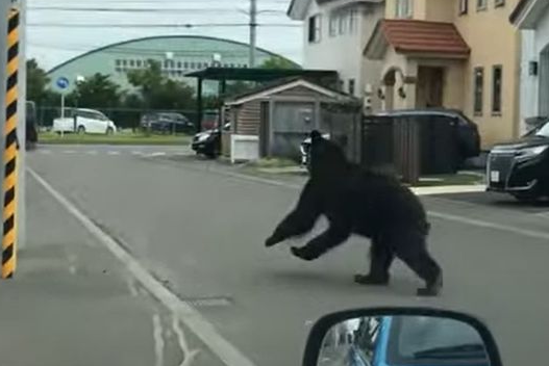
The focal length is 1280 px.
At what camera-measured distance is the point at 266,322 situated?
8176 mm

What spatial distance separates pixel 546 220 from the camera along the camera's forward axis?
14763 millimetres

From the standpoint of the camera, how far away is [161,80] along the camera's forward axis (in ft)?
13.6

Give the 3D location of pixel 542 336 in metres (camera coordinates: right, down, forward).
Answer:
(1.62, 0.93, 7.71)

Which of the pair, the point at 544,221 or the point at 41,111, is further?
the point at 544,221

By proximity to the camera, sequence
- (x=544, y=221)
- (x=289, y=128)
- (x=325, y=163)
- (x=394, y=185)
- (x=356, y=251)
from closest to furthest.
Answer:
(x=289, y=128), (x=325, y=163), (x=394, y=185), (x=356, y=251), (x=544, y=221)

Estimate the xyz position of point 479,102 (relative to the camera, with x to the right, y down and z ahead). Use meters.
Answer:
(1.01, -0.40, 6.26)

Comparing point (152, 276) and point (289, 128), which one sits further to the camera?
point (152, 276)

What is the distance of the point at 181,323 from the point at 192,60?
4.43 meters

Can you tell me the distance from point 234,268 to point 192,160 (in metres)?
2.26

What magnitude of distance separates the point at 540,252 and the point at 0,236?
495cm

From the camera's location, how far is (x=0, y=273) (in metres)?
10.2

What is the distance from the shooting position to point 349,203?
25.7 ft

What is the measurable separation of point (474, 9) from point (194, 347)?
2.59 m

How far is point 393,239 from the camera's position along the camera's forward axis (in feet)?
28.1

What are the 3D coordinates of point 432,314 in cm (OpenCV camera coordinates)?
(37, 31, 301)

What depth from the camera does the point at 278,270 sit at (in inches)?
396

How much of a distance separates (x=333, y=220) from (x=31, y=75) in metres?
2.10

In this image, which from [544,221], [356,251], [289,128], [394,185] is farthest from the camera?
[544,221]

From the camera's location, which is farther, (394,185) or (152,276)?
(152,276)

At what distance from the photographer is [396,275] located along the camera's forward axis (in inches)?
352

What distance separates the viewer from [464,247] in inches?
448

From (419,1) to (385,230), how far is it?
10.1ft
